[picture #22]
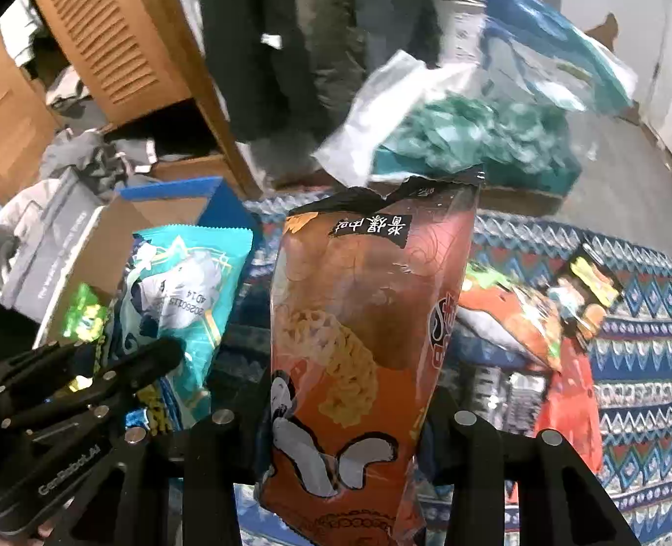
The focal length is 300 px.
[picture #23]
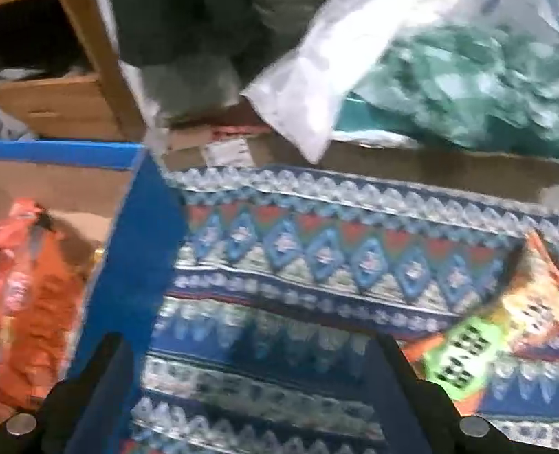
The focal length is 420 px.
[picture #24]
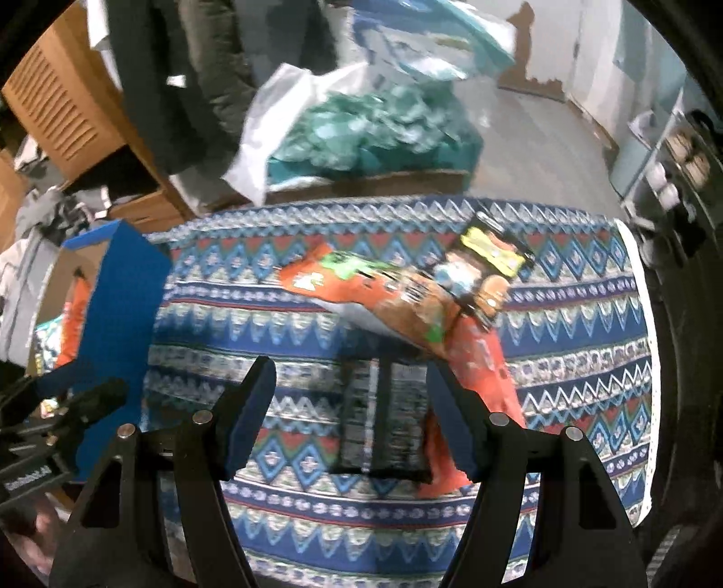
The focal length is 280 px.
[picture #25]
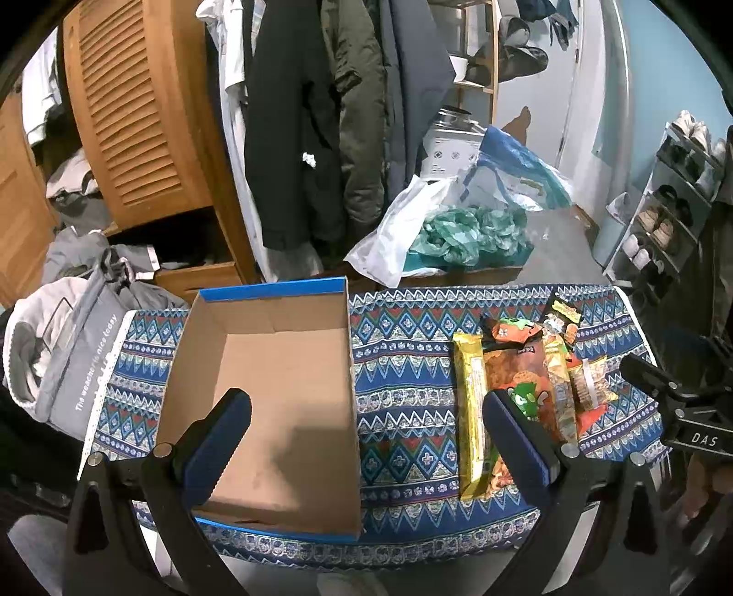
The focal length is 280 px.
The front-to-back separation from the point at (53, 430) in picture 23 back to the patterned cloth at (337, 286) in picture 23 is 255 mm.
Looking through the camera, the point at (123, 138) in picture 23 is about 863 mm away.
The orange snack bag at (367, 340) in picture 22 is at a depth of 80 mm.
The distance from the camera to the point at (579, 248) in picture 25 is 1180 mm.
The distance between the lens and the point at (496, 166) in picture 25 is 472 mm.
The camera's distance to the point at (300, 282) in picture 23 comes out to 324 mm.
